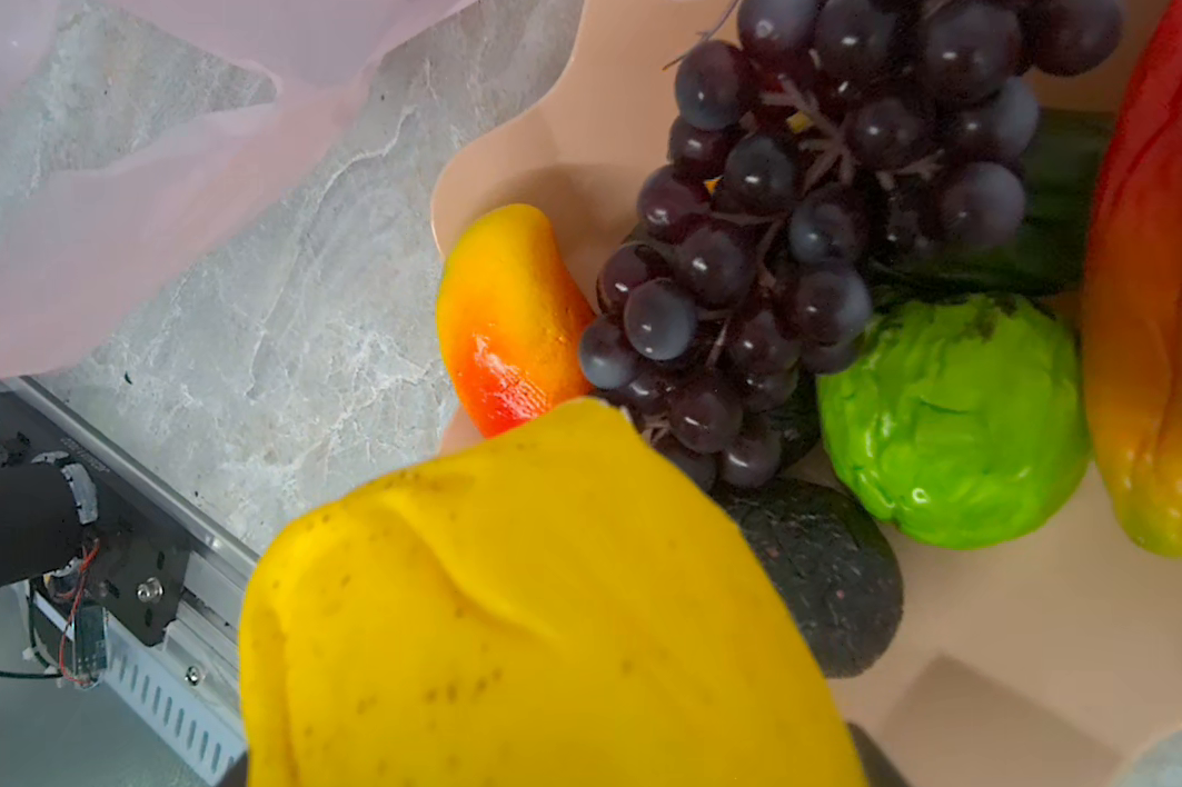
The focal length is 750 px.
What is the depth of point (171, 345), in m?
0.421
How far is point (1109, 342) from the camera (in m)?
0.162
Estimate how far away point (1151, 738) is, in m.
0.176
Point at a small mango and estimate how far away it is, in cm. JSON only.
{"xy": [505, 321], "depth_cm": 22.0}
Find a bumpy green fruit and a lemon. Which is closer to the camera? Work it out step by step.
Bumpy green fruit: pixel (959, 426), depth: about 17.7 cm
Lemon: pixel (553, 715), depth: about 6.4 cm
Comparison: 6.4 < 17.7
Answer: lemon
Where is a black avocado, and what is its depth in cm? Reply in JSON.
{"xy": [832, 588], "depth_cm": 19.3}
